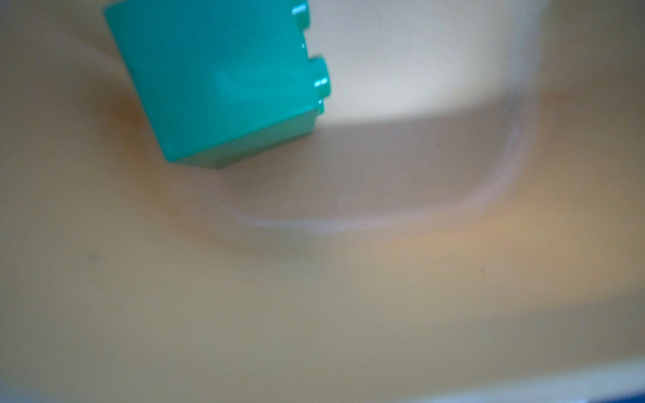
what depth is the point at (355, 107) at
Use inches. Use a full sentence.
The point at (355, 107) lies at roughly 3.0 in from the camera.
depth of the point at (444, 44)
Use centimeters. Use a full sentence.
The z-distance from the camera to the point at (444, 44) is 7.4 cm.
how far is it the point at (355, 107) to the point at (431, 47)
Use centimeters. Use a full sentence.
The actual distance between the point at (355, 107) and the point at (431, 47) is close to 3.0 cm.
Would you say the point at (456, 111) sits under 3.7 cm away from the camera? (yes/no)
no
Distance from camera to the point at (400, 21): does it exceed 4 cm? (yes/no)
yes
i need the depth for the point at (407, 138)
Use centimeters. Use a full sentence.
Relative to the camera, the point at (407, 138) sits at a depth of 8.1 cm.
